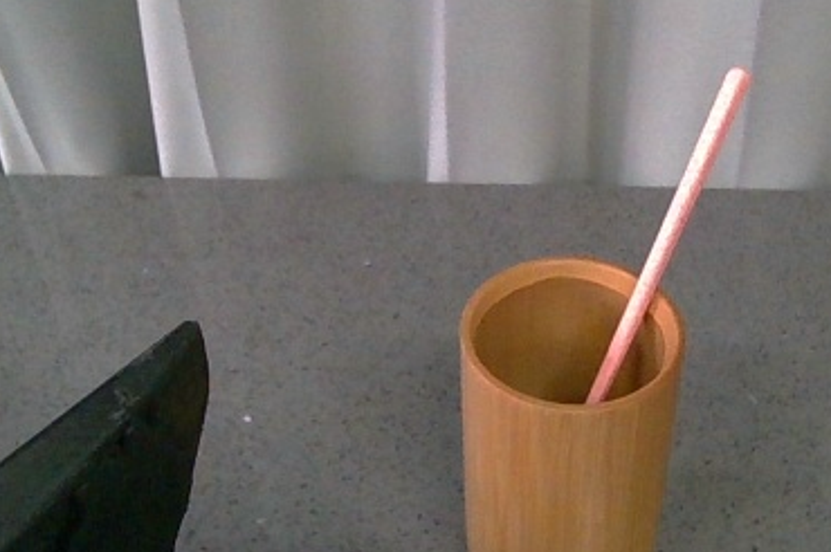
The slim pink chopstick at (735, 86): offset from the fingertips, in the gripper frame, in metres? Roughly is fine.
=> right: 0.08, down: 0.07 and forward: 0.20
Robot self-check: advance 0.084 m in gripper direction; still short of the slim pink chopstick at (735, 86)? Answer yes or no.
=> yes
